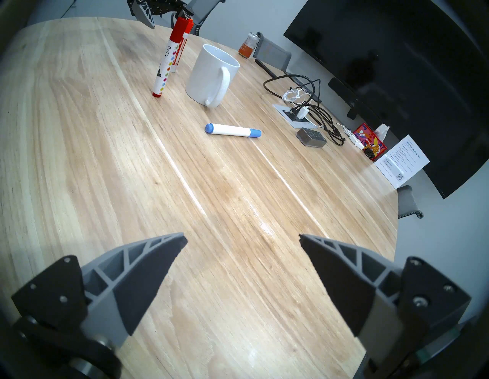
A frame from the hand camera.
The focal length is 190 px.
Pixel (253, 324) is 0.0 centimeters above the table.
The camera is 18.6 centimeters above the table.
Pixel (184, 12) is 11.8 centimeters above the table.
